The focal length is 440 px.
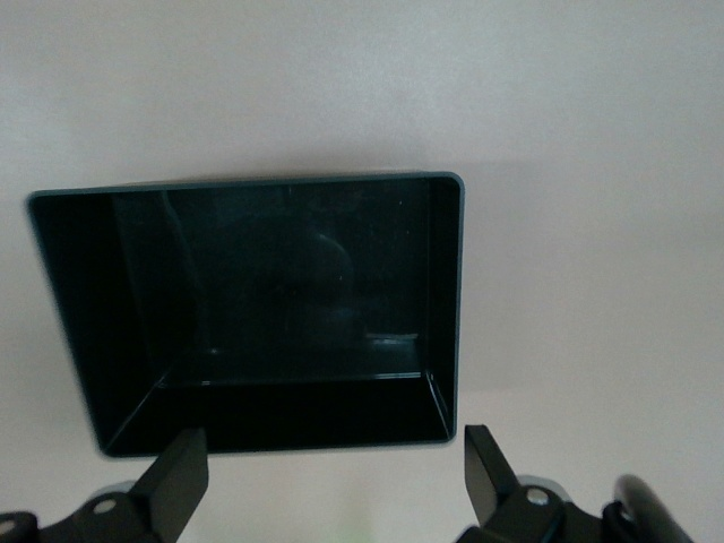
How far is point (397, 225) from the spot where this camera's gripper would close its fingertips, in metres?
0.29

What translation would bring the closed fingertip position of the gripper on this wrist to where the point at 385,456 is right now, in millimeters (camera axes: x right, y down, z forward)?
(35, 161, 363)

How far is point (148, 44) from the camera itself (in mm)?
379

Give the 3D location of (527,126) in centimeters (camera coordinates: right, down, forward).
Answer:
(15.2, -13.7, 40.6)

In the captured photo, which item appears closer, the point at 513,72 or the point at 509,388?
the point at 513,72

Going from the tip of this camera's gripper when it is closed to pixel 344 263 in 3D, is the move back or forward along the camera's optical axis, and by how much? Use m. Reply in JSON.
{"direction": "forward", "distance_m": 0.282}

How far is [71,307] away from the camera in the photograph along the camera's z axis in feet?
1.18

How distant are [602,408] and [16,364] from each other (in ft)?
2.19

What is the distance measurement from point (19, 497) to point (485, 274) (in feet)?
2.03

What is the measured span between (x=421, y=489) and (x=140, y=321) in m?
0.39

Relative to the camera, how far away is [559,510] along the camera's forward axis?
0.324ft

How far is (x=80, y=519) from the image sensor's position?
0.10 m

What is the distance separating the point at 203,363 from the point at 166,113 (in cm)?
25.9

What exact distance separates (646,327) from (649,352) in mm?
32

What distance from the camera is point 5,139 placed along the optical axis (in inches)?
15.85

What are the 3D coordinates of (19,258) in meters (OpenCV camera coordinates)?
(-0.351, -0.015, 0.441)

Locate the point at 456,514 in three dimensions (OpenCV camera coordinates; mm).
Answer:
(117, 309, 557)

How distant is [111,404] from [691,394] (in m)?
0.63

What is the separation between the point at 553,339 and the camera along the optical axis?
0.48 m

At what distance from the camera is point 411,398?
451 millimetres

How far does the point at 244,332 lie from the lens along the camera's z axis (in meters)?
0.47

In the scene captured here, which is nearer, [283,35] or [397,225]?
[283,35]

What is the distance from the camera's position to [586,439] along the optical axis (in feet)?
1.71

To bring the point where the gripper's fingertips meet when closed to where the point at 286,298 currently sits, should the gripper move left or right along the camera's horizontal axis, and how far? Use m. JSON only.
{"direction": "left", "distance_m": 0.071}

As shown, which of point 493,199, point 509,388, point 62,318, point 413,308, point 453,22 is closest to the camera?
point 62,318

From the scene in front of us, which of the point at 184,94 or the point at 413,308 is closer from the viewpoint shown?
the point at 184,94

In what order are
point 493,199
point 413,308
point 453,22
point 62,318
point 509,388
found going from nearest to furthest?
point 62,318 → point 453,22 → point 493,199 → point 413,308 → point 509,388
